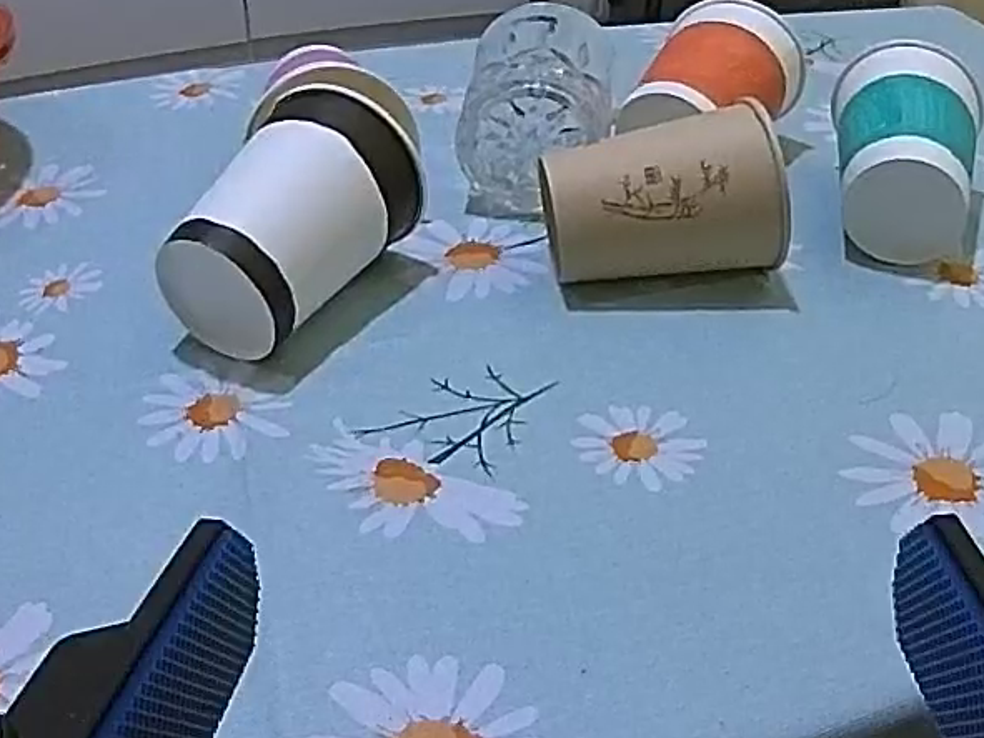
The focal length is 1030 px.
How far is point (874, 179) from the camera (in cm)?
40.8
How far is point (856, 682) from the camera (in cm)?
25.1
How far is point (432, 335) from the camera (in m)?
0.379
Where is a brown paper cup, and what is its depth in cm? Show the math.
Position in the image: (693, 195)
Endpoints: (544, 203), (786, 182)
Size in pixels = sqrt((786 - 544)^2 + (203 - 182)^2) = 243 px
Actual size ≈ 9.1 cm
Distance = focal length * actual size / size in pixels = 1030 * 9.1 / 243 = 38.6 cm
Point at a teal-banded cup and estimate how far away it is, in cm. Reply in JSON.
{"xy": [906, 97], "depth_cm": 42.9}
